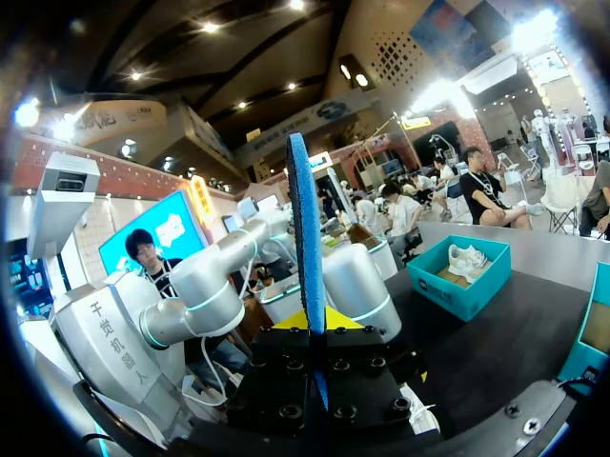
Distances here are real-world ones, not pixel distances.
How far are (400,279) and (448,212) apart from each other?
11.132 feet

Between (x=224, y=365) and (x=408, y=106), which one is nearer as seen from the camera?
(x=224, y=365)

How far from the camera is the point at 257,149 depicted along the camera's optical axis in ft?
21.648

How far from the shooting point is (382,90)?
5202mm

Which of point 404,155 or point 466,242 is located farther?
point 404,155

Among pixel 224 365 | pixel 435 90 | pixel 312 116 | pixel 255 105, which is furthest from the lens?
pixel 312 116

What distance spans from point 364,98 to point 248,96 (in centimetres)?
383.8

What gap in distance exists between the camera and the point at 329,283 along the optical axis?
0.331 m

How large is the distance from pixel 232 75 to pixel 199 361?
20.173 ft

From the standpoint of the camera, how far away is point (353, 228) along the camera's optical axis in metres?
1.742

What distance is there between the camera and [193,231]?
4.162ft

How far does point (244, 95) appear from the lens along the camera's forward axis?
4827mm

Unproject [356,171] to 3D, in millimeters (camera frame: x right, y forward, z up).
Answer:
(1331, 6710, 2180)

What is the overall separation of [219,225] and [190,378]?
505.3 cm

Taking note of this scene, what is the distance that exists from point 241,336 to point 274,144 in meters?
6.399

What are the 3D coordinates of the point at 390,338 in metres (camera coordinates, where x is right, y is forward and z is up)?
(0.131, 0.317, -0.192)

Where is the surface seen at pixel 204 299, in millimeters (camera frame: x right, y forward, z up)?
(-230, 342, -132)

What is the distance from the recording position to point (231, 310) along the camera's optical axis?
37.9cm

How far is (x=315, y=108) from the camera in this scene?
239.23 inches

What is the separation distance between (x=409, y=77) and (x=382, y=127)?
206.6cm

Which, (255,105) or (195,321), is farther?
(255,105)

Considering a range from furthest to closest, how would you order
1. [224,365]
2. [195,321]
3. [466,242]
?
[224,365] > [466,242] > [195,321]

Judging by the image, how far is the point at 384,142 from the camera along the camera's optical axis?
241.27 inches
